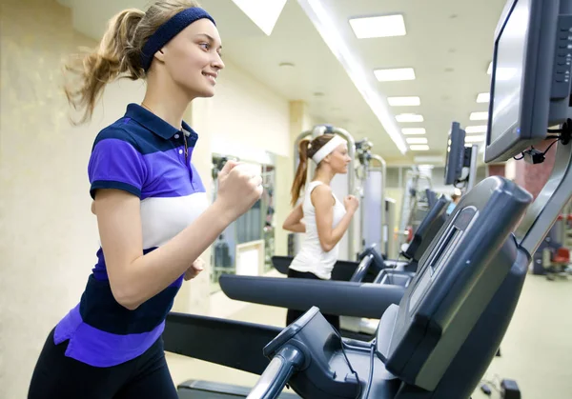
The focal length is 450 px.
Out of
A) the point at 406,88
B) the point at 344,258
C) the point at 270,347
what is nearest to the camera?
the point at 270,347

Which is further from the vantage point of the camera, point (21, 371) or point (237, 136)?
point (237, 136)

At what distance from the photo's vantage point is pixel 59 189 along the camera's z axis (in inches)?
103

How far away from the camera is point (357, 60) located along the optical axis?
5793 millimetres

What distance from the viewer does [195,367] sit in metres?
3.40

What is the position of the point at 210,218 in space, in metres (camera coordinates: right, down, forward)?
(-0.14, 0.03, 0.82)

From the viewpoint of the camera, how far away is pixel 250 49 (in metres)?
4.77

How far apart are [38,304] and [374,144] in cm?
1144

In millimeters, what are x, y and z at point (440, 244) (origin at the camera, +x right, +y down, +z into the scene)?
(229, 66, 664)

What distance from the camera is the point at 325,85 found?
20.6 ft

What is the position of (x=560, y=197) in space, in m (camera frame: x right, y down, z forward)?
(0.45, 0.00, 0.74)

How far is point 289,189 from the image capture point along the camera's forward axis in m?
7.07

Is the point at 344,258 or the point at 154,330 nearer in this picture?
the point at 154,330

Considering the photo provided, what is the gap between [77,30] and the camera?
3.29 meters

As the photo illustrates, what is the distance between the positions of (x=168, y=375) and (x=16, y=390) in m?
1.76

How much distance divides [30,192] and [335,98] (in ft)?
17.8

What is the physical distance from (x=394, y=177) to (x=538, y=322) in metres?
13.2

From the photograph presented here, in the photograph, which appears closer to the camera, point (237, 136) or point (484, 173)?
point (237, 136)

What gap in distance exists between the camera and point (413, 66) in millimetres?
5871

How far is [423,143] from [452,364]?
13720 mm

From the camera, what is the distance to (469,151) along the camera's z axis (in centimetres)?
230

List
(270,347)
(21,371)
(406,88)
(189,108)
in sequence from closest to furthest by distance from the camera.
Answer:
(270,347), (21,371), (189,108), (406,88)

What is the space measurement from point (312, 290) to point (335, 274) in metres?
1.27
